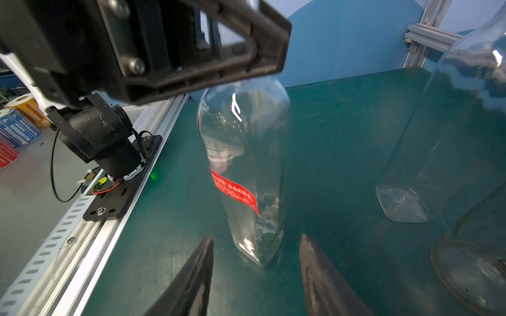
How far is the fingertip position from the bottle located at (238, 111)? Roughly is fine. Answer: 7 cm.
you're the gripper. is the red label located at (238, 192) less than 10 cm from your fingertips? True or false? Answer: True.
